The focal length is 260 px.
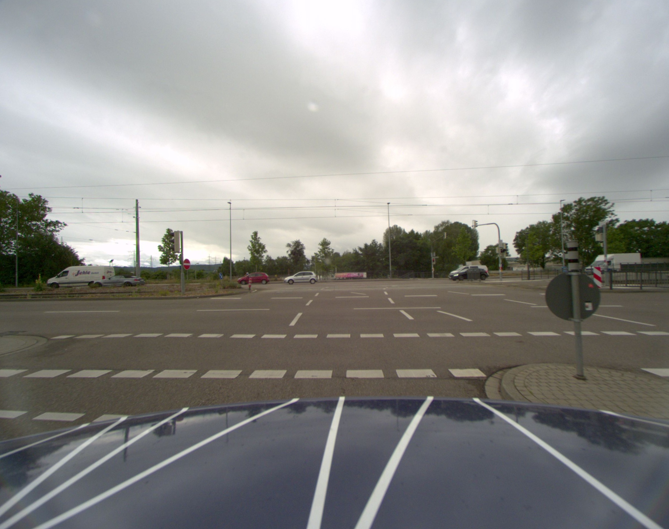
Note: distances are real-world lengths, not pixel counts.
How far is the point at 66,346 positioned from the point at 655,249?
125097 millimetres

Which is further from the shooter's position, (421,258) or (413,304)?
(421,258)

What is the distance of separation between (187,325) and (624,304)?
15.3 meters

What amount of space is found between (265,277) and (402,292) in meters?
22.0

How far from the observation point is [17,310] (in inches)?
457

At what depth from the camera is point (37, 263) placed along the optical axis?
36883 millimetres

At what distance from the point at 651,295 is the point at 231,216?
42895 millimetres

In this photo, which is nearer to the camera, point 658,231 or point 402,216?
point 402,216

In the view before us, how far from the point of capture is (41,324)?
8.48 meters

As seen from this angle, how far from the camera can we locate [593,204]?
2098 inches

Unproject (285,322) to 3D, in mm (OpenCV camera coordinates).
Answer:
(-1414, 1701, 7714)

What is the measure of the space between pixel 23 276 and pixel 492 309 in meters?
61.8

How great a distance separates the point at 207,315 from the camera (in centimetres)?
919

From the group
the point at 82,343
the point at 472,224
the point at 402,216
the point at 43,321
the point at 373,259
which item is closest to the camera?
the point at 82,343

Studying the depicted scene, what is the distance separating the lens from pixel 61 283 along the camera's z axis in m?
30.6

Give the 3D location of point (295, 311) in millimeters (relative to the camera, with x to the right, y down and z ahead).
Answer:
(-1388, 1707, 9511)

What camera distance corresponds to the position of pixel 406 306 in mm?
10306

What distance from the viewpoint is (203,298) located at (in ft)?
43.4

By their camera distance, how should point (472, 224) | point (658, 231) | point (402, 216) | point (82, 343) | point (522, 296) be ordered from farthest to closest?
point (658, 231)
point (472, 224)
point (402, 216)
point (522, 296)
point (82, 343)

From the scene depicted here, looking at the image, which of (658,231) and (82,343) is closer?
(82,343)

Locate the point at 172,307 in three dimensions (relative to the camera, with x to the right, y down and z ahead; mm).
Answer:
(-6834, 1826, 11272)

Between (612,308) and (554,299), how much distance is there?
9.27m

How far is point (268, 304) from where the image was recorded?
11.7 metres
